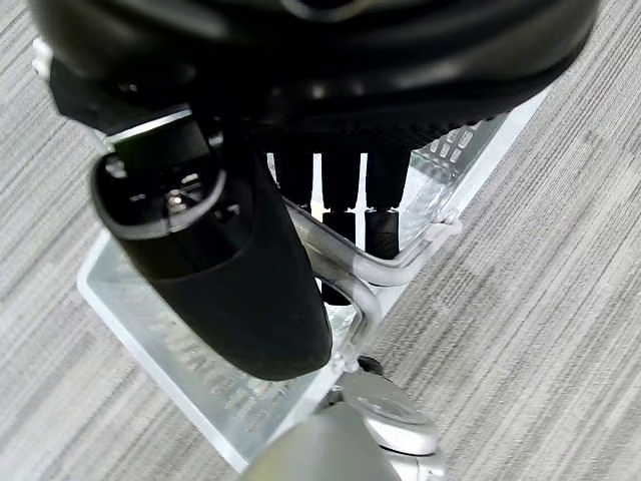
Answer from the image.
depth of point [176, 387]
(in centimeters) 27.3 cm.
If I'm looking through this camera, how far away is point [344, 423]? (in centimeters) 19.5 cm.
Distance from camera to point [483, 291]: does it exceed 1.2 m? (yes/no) No.
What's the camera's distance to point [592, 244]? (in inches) 22.4 in.
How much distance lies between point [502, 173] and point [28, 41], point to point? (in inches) 51.9 in.
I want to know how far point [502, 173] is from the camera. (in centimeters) 61.2 cm.
